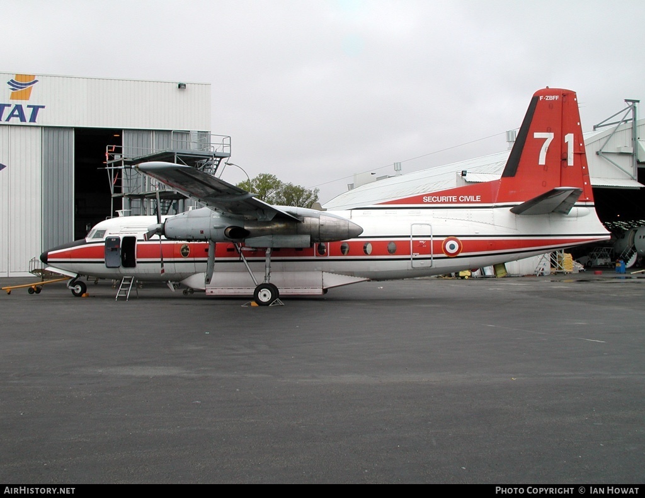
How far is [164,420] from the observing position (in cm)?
484

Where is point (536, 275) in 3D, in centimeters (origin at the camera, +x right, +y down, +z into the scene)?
(1472, 179, 3338)

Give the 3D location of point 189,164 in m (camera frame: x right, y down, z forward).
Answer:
(-7.90, -5.01, 28.97)

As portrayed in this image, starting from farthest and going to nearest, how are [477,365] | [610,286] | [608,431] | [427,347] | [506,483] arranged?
1. [610,286]
2. [427,347]
3. [477,365]
4. [608,431]
5. [506,483]

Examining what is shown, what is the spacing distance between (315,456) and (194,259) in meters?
13.8

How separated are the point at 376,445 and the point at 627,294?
18.4 metres

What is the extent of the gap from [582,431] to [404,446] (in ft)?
5.76

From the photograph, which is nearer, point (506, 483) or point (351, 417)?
point (506, 483)

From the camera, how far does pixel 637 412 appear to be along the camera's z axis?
16.6 ft

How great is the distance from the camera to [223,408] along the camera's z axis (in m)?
5.22

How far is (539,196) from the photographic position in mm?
14648

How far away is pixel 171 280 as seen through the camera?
17422mm

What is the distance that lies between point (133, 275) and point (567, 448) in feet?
52.8

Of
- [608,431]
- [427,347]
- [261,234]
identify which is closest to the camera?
[608,431]

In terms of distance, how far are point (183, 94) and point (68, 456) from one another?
98.8 feet

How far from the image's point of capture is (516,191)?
52.5ft

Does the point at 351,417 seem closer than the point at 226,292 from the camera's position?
Yes

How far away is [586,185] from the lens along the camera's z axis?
15.8 meters

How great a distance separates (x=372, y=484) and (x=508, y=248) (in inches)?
543

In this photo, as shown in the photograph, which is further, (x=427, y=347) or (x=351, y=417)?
(x=427, y=347)

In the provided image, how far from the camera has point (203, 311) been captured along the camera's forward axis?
14.0 meters

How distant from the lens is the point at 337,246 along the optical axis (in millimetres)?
16344

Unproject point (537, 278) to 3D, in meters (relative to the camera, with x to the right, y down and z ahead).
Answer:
(13.23, 1.84, 29.91)
